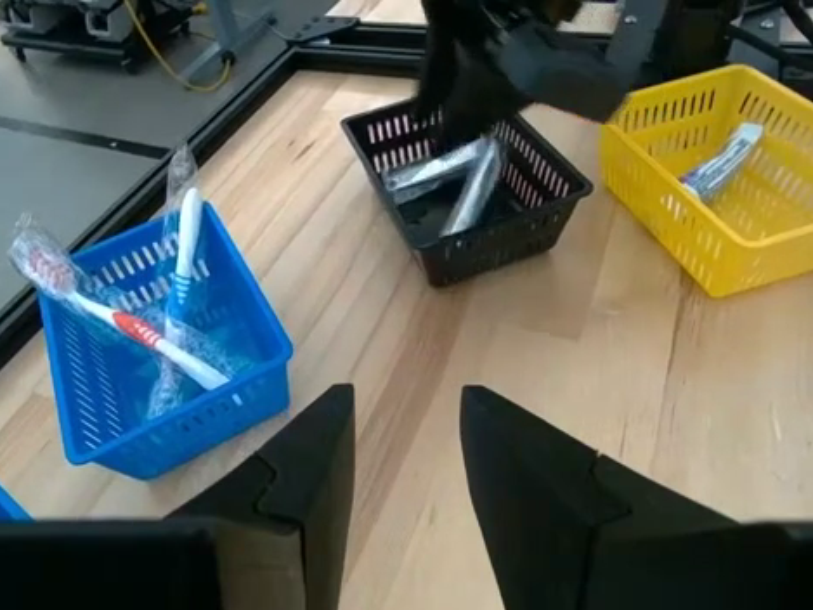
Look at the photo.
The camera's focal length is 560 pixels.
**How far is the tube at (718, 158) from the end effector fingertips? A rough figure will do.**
About 35 cm

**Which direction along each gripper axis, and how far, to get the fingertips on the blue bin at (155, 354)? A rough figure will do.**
Left 13 cm; down 7 cm; forward 20 cm

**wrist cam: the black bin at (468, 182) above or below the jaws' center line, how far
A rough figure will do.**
Up 1 cm

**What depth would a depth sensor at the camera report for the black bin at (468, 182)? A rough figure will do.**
About 40 cm

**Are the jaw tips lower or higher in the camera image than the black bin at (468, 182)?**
Lower

